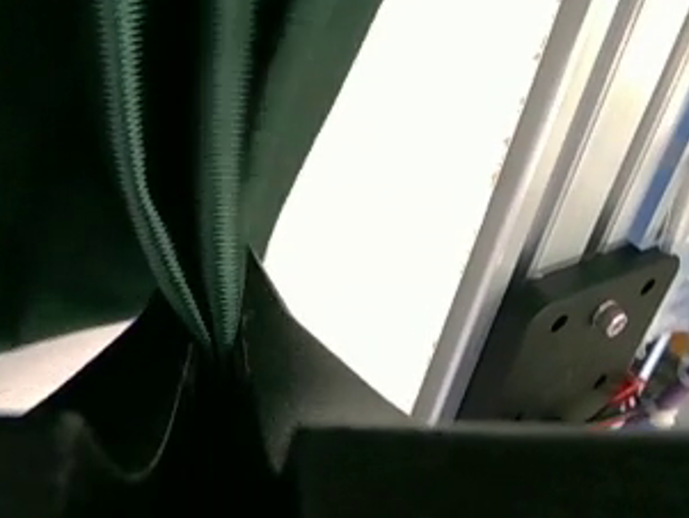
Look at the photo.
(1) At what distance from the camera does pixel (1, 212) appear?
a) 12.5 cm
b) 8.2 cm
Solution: a)
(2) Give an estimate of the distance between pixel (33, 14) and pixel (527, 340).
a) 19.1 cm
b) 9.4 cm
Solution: a)
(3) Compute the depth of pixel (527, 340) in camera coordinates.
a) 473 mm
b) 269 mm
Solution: b)
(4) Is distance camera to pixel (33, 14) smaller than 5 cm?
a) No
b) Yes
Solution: a)
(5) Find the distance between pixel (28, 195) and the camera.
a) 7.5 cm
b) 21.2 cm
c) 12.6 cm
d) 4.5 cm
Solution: c)
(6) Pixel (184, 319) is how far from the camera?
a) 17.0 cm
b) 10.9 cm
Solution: b)
